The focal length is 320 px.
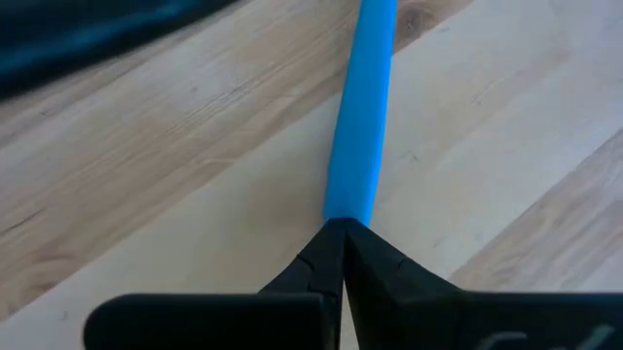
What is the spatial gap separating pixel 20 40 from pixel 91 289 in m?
0.078

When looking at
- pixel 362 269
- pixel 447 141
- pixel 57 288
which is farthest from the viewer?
pixel 447 141

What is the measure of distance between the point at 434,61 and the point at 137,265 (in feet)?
0.418

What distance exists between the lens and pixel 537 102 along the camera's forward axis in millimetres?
129

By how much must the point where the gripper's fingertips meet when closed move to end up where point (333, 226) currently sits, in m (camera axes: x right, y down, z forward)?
(-0.004, -0.005, -0.013)

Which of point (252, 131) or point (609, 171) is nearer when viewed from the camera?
point (252, 131)

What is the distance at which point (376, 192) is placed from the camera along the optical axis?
117 millimetres

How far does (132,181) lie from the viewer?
0.100 m

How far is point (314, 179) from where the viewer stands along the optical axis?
0.112 m

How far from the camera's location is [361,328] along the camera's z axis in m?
0.080

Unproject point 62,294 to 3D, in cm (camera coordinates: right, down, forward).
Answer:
(-7.8, 3.6, 9.8)

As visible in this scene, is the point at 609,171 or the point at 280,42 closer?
the point at 280,42

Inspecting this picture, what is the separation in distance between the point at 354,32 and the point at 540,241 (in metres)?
0.115

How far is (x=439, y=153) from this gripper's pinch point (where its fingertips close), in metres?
0.049

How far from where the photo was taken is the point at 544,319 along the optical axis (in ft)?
0.117

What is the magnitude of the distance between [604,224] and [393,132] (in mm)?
109

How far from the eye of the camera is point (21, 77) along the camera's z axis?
0.093 m

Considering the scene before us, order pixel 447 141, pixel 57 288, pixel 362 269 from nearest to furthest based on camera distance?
pixel 362 269 < pixel 57 288 < pixel 447 141

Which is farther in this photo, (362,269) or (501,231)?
(501,231)

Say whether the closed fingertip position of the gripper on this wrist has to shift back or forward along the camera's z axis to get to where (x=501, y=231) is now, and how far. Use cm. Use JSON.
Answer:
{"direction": "forward", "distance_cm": 1.9}

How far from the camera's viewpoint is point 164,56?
100 millimetres

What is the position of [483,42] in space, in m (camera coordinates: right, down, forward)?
(0.067, -0.054, 0.123)

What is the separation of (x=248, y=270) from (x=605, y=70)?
0.170m

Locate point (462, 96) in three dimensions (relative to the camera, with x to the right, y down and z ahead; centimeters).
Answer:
(5.8, -3.2, 12.2)

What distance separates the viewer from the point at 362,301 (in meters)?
0.078

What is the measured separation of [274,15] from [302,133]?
41 mm

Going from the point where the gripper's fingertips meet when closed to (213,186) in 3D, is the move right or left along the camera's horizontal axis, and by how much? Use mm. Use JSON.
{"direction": "left", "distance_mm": 43}
